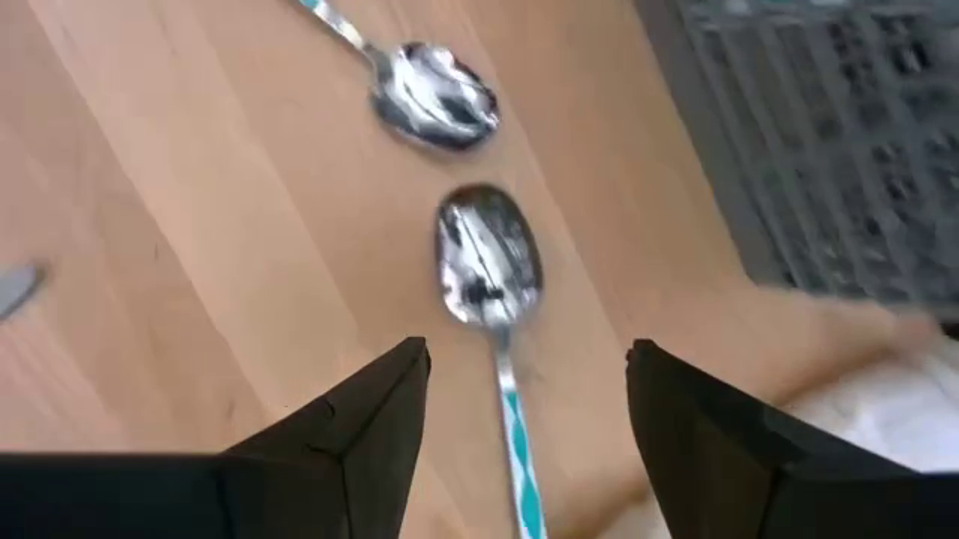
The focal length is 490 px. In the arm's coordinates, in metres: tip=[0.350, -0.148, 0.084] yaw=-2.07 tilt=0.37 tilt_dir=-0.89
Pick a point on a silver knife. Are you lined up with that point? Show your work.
Silver knife: at (21, 277)
Going straight down, the gripper lands at: (476, 314)
Offset right in the picture ≈ -0.165 m
Offset up in the picture ≈ 0.014 m
Picture right, in the arm's axes = (cos(yaw), sin(yaw)) = (cos(-2.07), sin(-2.07)) = (-0.479, -0.878)
Picture up, in the arm's axes = (-sin(yaw), cos(yaw)) = (0.878, -0.479)
Move = offset right * picture right + offset up * picture up = -0.165 * (-0.479, -0.878) + 0.014 * (0.878, -0.479) = (0.091, 0.138) m
Goal = tip + move = (0.350, -0.148) + (0.091, 0.138) = (0.441, -0.010) m
Distance to move = sqrt(0.091^2 + 0.138^2) = 0.165 m
Lined up (within 0.02 m)? 0.165 >= 0.02, so no
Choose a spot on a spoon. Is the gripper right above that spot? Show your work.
Spoon: at (487, 255)
Going straight down, the gripper lands at: (476, 314)
Offset right in the picture ≈ 0.004 m
Offset up in the picture ≈ 0.024 m
Picture right, in the arm's axes = (cos(yaw), sin(yaw)) = (cos(-2.07), sin(-2.07)) = (-0.479, -0.878)
Picture up, in the arm's axes = (-sin(yaw), cos(yaw)) = (0.878, -0.479)
Move = offset right * picture right + offset up * picture up = 0.004 * (-0.479, -0.878) + 0.024 * (0.878, -0.479) = (0.019, -0.015) m
Goal = tip + move = (0.350, -0.148) + (0.019, -0.015) = (0.369, -0.163) m
Distance to move = sqrt(0.019^2 + (-0.015)^2) = 0.024 m
Lined up (within 0.02 m)? 0.024 >= 0.02, so no
